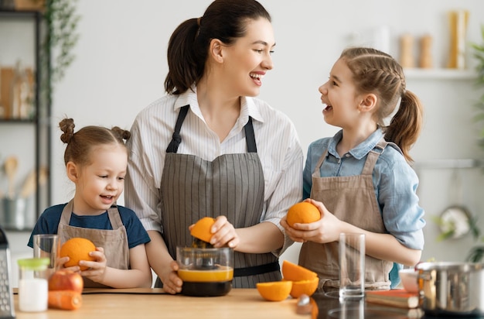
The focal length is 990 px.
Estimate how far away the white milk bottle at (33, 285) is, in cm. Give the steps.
Edge pixels: (33, 258), (33, 311)
Physical size ≈ 11.4 cm
Size in pixels = 311 - 258 = 53 px
Distance = focal length * physical size / size in pixels = 990 * 11.4 / 53 = 212.9 cm
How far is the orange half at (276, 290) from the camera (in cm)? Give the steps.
Edge pixels: (256, 289), (292, 286)
Physical size ≈ 7.9 cm
Size in pixels = sqrt((292 - 256)^2 + (289 - 286)^2) = 36 px
Distance = focal length * physical size / size in pixels = 990 * 7.9 / 36 = 217.2 cm
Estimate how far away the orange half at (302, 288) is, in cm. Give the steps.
Edge pixels: (290, 291), (318, 285)
Physical size ≈ 6.4 cm
Size in pixels = sqrt((318 - 290)^2 + (291 - 285)^2) = 29 px
Distance = focal length * physical size / size in pixels = 990 * 6.4 / 29 = 218.5 cm
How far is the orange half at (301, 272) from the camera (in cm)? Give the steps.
Edge pixels: (282, 263), (317, 277)
Physical size ≈ 8.6 cm
Size in pixels = sqrt((317 - 282)^2 + (277 - 263)^2) = 38 px
Distance = focal length * physical size / size in pixels = 990 * 8.6 / 38 = 224.1 cm
